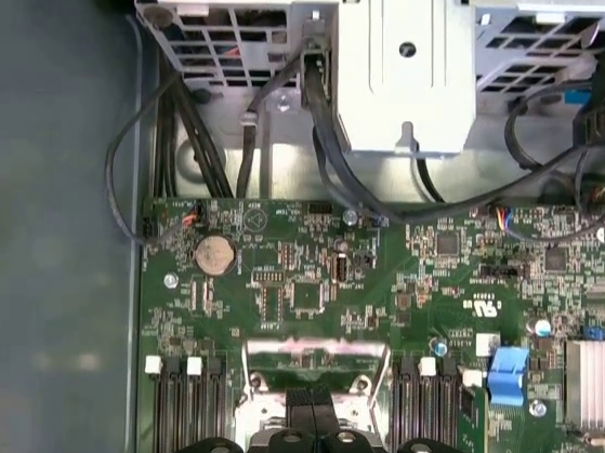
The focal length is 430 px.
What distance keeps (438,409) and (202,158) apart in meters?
0.183

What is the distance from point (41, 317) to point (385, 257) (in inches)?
6.30

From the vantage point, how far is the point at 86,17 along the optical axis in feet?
0.545

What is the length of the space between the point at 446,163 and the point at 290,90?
0.097 metres

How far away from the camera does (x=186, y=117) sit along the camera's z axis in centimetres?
23.5

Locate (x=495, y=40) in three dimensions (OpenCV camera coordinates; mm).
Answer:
(80, -77, 180)

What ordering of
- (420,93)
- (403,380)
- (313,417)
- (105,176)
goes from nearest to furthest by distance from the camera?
(313,417) → (420,93) → (105,176) → (403,380)

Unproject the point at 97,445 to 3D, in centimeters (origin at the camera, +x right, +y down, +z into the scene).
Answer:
(-9.0, 9.6, 18.2)

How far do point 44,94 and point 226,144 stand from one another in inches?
4.55

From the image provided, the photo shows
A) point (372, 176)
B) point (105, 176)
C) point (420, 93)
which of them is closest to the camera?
point (420, 93)

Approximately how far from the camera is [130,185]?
214mm

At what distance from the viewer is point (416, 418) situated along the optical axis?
22.3 centimetres

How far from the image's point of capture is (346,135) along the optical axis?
0.149 m

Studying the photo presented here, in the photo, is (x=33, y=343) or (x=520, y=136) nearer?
(x=33, y=343)

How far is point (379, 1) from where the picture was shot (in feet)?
0.495

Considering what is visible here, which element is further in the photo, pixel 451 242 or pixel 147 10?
pixel 451 242

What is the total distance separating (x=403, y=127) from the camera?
0.151 meters

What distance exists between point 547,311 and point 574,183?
0.069 m

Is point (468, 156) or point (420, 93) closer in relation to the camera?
point (420, 93)

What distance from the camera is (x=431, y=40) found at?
151mm

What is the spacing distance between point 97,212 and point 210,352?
94 mm

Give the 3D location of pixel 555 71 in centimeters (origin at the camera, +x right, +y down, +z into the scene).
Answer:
(12.3, -7.5, 21.3)

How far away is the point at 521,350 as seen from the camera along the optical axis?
8.66 inches
